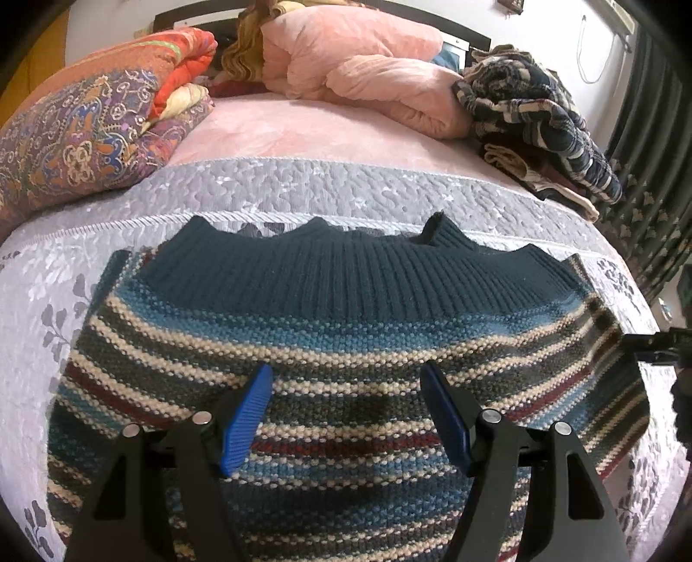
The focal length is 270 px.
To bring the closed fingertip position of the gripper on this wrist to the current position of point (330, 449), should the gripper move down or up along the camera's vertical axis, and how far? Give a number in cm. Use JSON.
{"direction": "down", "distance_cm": 3.7}

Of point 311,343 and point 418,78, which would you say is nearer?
point 311,343

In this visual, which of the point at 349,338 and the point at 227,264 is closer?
the point at 349,338

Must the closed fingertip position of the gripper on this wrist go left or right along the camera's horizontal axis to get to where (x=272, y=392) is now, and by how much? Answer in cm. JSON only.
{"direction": "left", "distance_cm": 3.7}

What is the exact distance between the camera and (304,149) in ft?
1.243

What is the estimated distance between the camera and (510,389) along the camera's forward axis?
0.419 feet

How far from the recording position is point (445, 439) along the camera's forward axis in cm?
7.9

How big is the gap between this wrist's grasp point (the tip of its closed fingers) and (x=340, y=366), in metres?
0.007

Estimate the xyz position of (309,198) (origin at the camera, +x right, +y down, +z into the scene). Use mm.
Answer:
(-41, -107, 282)

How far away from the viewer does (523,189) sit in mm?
460

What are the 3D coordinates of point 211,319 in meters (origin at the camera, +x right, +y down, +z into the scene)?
(-0.080, 0.015, 0.143)

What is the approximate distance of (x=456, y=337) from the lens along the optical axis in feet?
0.501

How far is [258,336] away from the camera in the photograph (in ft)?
0.463

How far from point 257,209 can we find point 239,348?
171mm

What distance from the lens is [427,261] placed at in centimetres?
19.9

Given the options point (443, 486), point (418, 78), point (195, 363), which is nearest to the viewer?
point (443, 486)

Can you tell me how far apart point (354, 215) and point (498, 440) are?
0.253m

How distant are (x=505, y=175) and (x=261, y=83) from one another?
0.845 m

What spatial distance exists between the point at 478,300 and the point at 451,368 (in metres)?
0.061

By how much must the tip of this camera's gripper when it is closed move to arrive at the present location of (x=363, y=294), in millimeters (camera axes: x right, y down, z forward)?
(12, -35, 37)

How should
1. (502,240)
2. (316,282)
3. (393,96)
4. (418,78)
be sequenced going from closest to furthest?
1. (316,282)
2. (502,240)
3. (418,78)
4. (393,96)

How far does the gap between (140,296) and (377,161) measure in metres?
0.379

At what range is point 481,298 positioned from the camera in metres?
0.178

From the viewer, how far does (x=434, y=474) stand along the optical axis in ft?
0.335

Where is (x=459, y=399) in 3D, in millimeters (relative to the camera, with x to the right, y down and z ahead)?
(40, 37, 83)

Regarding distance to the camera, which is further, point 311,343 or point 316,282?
point 316,282
